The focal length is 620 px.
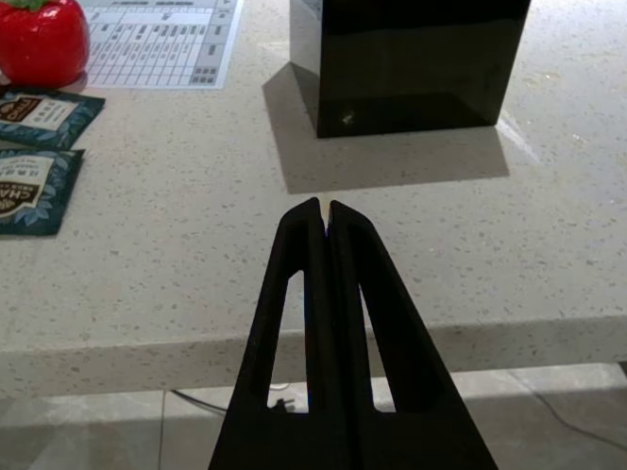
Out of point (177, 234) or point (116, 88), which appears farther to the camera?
point (116, 88)

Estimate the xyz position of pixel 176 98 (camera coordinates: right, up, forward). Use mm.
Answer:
(-108, 108, 476)

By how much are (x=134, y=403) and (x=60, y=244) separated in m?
1.019

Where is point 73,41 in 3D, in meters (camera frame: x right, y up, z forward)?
(-0.185, 0.150, 0.462)

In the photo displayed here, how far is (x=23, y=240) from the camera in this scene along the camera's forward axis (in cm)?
33.8

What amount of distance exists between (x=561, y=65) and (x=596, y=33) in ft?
0.289

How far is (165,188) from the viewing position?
38.3 cm

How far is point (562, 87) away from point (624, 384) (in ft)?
3.396

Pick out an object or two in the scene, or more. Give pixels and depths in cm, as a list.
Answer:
- tissue box (417, 10): 38.7 cm
- printed sheet (120, 39): 56.2 cm
- sachets (10, 191): 35.9 cm

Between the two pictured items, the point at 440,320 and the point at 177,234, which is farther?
the point at 177,234

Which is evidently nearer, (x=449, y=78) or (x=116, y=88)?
(x=449, y=78)

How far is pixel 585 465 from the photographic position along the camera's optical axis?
1.200m

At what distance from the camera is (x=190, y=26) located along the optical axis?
0.589 m

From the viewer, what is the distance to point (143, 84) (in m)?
0.494

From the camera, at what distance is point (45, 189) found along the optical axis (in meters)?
0.365

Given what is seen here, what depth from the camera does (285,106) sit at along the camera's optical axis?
1.553 ft

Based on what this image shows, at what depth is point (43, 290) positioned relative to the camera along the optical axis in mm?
310

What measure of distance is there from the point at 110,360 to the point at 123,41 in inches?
14.59
